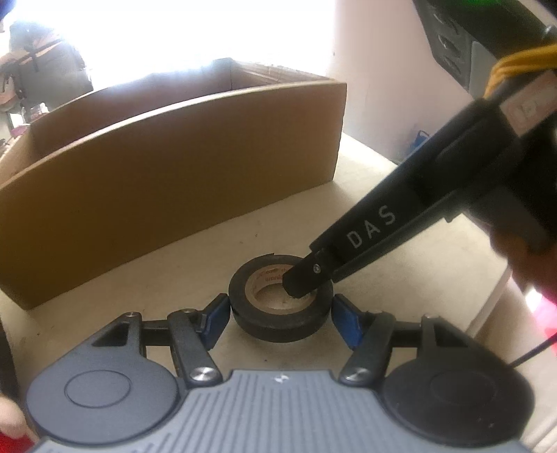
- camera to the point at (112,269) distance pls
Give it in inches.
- The camera is 8.6in from the point at (112,269).
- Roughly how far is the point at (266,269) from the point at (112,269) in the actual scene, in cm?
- My estimate is 17.7cm.
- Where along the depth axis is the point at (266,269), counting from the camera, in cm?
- About 15.3cm.
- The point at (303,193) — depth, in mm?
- The depth is 299mm.
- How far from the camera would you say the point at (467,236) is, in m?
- Approximately 0.252m.
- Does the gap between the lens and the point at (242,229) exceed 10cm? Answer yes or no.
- Yes
